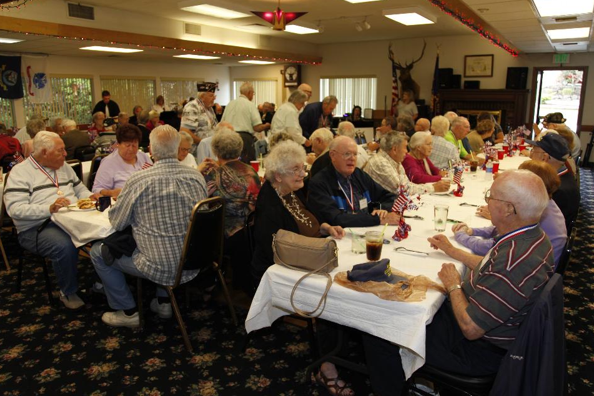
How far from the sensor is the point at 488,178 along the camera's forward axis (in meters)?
4.64

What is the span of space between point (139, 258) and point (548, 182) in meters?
2.53

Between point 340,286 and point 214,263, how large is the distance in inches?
54.3

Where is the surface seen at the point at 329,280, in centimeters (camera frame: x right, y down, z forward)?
(15, 37, 197)

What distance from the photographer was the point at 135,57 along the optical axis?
11.9 m

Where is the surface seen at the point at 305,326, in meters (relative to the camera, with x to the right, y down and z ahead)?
(0.06, 0.89, 3.05)

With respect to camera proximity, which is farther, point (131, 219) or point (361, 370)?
point (131, 219)

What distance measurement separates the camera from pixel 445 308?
2.04 metres

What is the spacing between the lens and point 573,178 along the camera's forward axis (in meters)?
3.65

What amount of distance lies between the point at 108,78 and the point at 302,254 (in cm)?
1210

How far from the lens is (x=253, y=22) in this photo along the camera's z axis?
936cm

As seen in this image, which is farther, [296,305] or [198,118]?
[198,118]

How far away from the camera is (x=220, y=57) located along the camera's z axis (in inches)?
472

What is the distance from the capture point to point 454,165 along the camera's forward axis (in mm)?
4778

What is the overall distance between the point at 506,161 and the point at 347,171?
3.86 meters

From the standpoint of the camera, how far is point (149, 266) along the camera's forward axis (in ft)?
9.17

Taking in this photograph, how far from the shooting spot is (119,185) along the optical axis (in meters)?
3.78

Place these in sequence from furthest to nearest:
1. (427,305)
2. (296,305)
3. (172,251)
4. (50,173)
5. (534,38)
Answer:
(534,38) > (50,173) > (172,251) > (296,305) > (427,305)

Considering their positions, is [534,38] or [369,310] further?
[534,38]

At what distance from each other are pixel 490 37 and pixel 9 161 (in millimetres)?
7685

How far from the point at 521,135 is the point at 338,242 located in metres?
7.35

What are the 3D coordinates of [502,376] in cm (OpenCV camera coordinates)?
(76, 66, 164)

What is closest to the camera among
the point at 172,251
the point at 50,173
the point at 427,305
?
the point at 427,305
